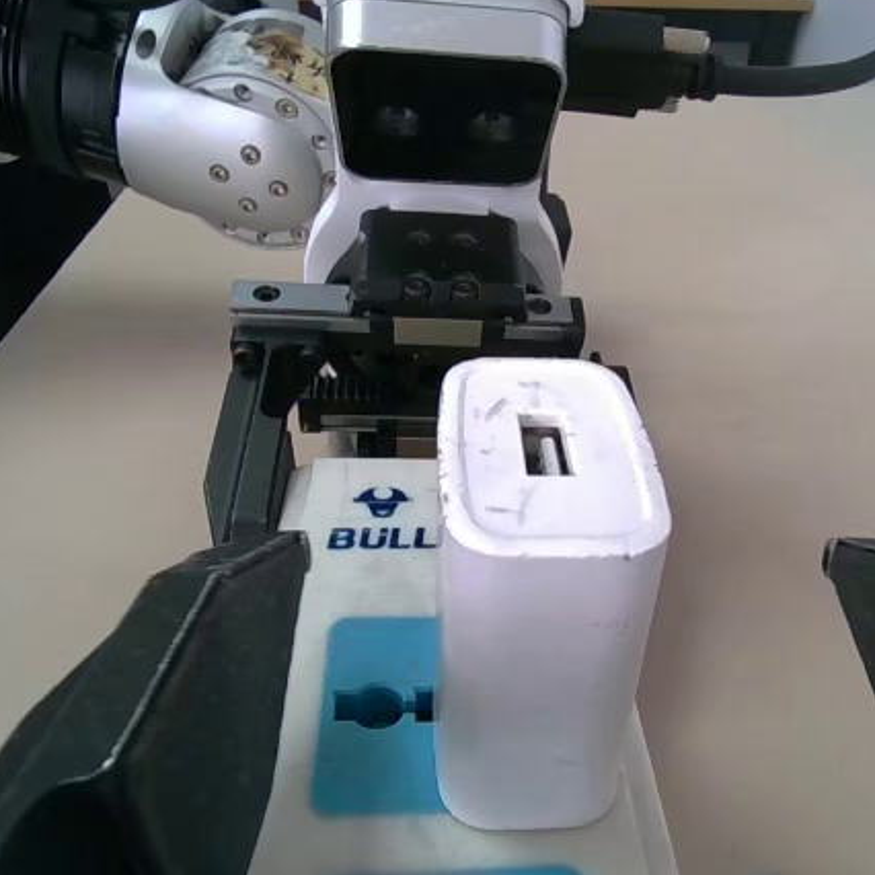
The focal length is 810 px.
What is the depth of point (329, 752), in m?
0.112
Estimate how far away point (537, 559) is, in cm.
8.7
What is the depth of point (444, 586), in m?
0.094
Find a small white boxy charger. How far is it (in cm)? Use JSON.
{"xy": [551, 485], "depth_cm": 9.5}
